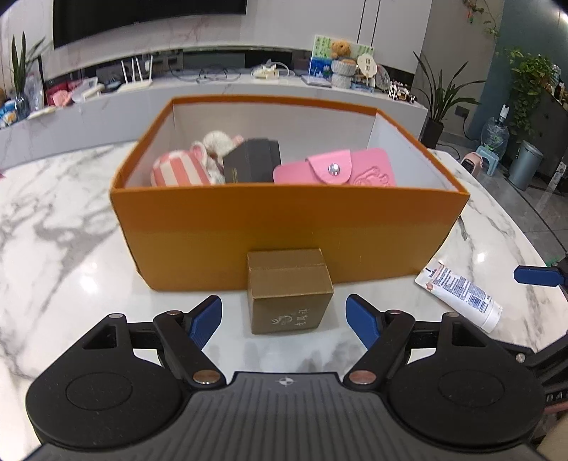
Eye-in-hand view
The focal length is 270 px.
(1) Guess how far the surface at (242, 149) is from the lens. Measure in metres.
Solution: 0.223 metres.
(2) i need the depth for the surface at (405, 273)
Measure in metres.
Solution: 0.269 metres.
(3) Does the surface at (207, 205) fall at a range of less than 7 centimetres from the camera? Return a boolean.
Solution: False
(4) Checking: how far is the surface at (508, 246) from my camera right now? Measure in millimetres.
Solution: 342 millimetres.
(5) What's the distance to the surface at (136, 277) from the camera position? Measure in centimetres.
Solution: 23.4 centimetres.
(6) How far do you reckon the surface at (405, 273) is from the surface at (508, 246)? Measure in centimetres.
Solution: 27.2 centimetres.
